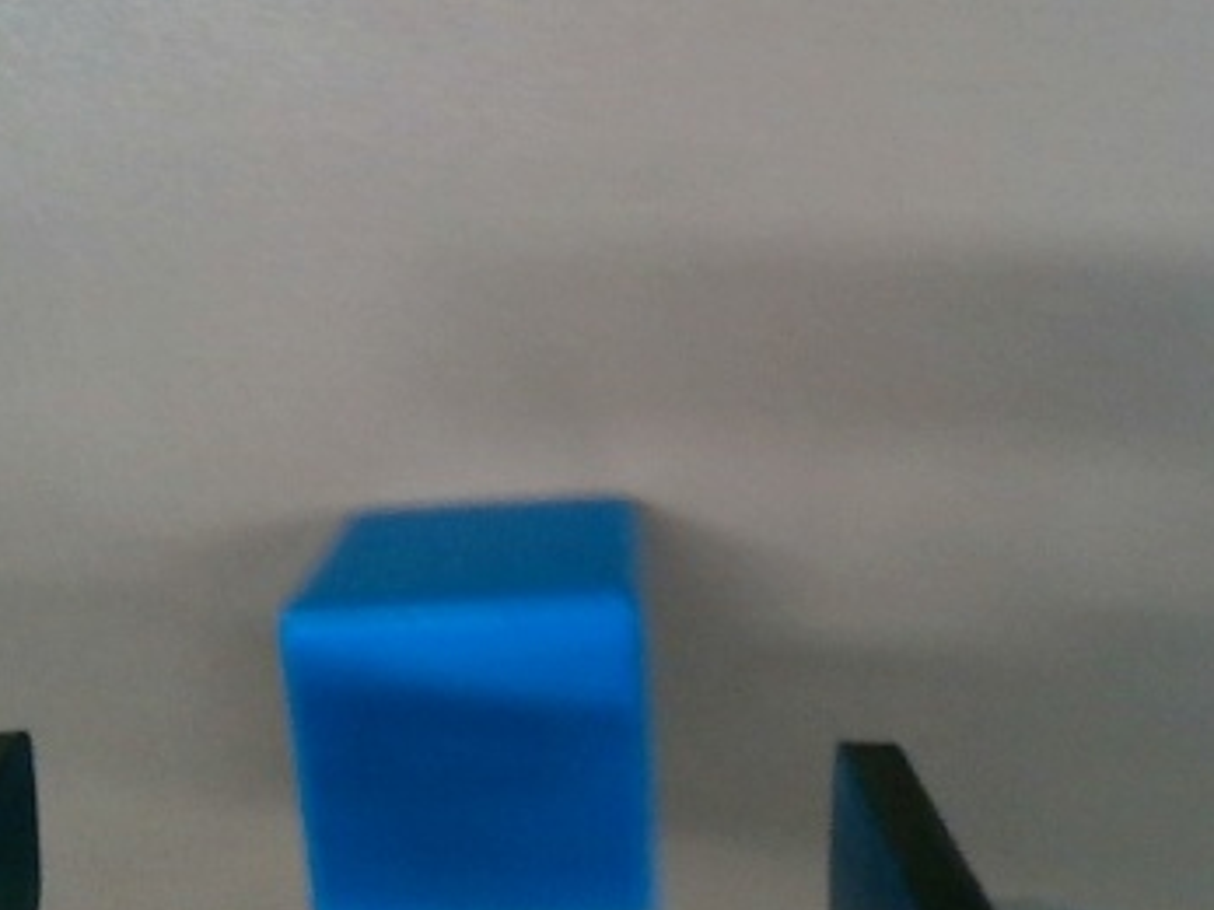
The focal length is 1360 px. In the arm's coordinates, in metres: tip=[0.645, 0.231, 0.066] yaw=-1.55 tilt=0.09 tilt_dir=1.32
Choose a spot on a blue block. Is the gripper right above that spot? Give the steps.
Blue block: at (463, 645)
Where the gripper would land: (472, 695)
Offset right in the picture ≈ -0.001 m
Offset up in the picture ≈ 0.007 m
Picture right, in the arm's axes = (cos(yaw), sin(yaw)) = (cos(-1.55), sin(-1.55)) = (0.021, -1.000)
Picture up, in the arm's axes = (-sin(yaw), cos(yaw)) = (1.000, 0.021)
Move = offset right × picture right + offset up × picture up = -0.001 × (0.021, -1.000) + 0.007 × (1.000, 0.021) = (0.007, 0.001) m
Goal = tip + move = (0.645, 0.231) + (0.007, 0.001) = (0.652, 0.232) m
Length of the move = √(0.007² + 0.001²) = 0.007 m
Lined up (within 0.02 m)? 0.007 < 0.02, so yes
